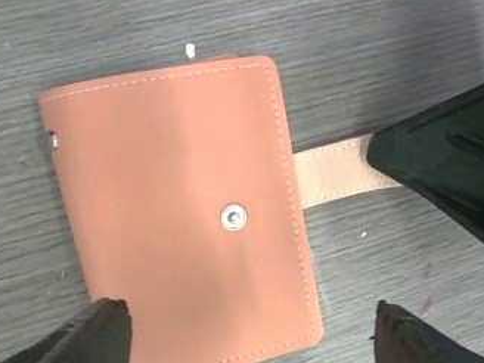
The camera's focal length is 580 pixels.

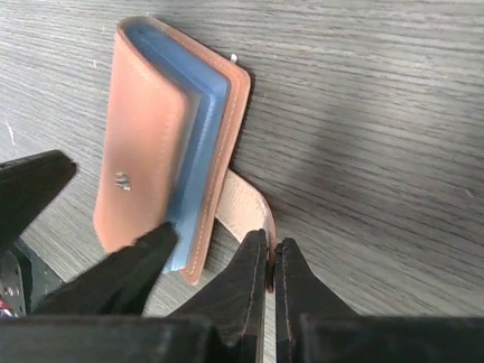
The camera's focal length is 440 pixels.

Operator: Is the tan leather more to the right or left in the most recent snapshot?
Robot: left
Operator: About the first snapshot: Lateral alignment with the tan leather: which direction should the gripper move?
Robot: right
